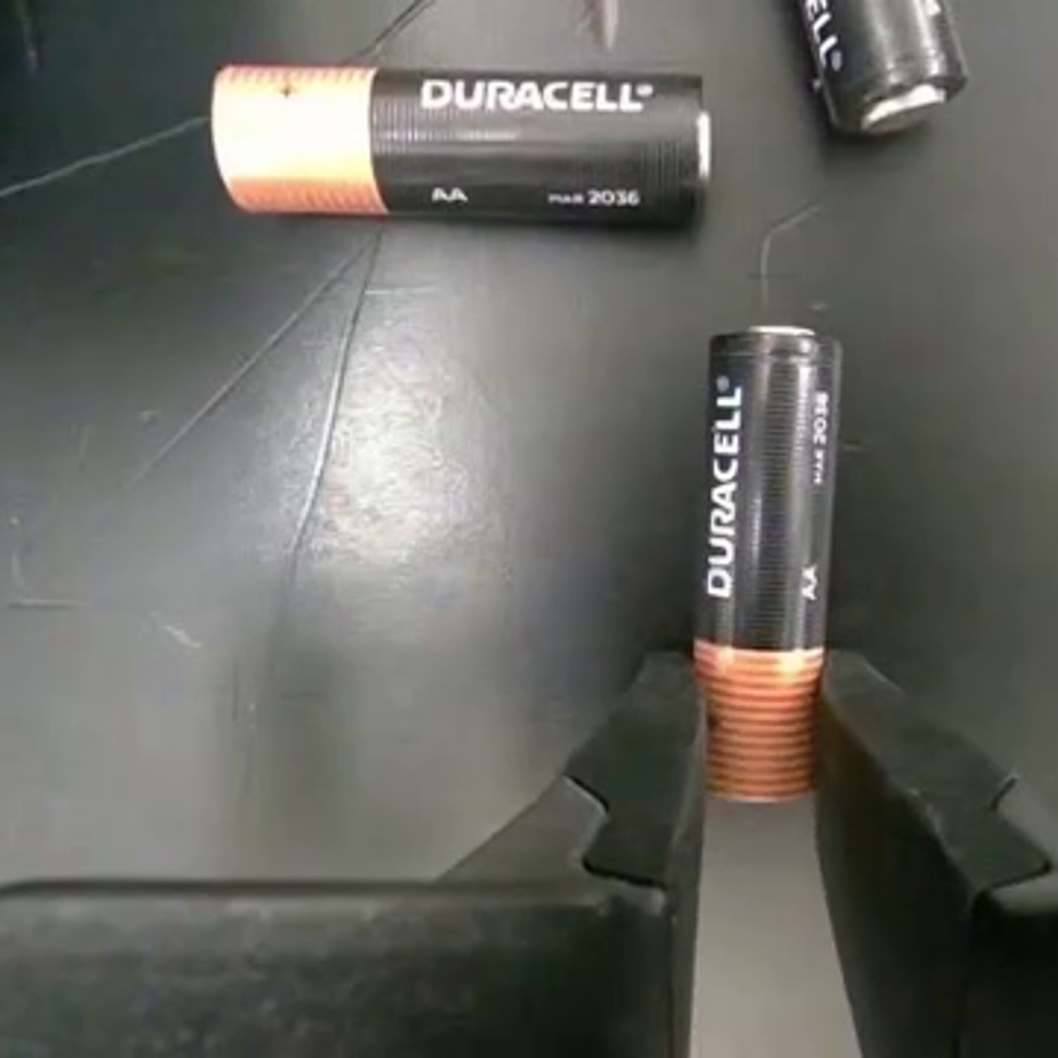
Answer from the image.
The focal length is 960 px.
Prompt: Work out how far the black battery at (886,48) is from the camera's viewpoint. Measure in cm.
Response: About 9.6 cm

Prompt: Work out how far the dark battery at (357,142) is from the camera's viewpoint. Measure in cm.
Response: About 9.9 cm

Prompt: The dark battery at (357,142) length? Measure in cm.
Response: About 5.2 cm

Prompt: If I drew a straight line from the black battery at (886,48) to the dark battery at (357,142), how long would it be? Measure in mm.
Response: About 55 mm

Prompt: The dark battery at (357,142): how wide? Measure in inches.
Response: About 0.6 in

